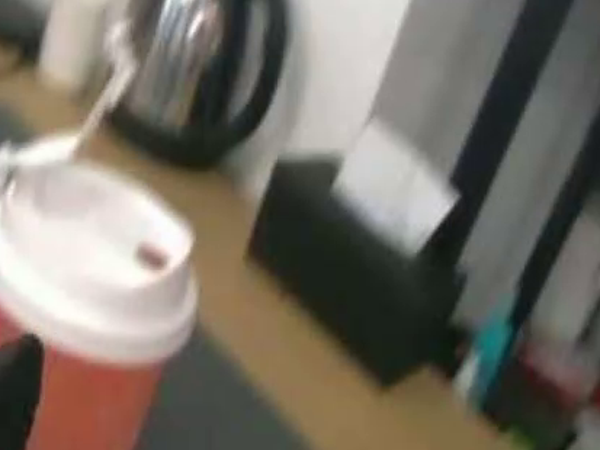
What depth would a depth sensor at the camera report for the surface at (63,408)?
Answer: Roughly 259 mm from the viewpoint.
What's the difference between how far the surface at (594,299) is and how far the surface at (221,431) is from the camera?
Answer: by 1224 mm
So how far away from us is the surface at (385,15) in this picture?
Answer: Depth: 824 mm.
What's the range from the camera to the surface at (493,26)?
Answer: About 967 mm.
camera to the surface at (532,437) distance pls
Answer: Maybe 1220 mm.
Determine whether the surface at (481,134) is positioned at a distance of less than 600 mm from the camera.
Answer: no
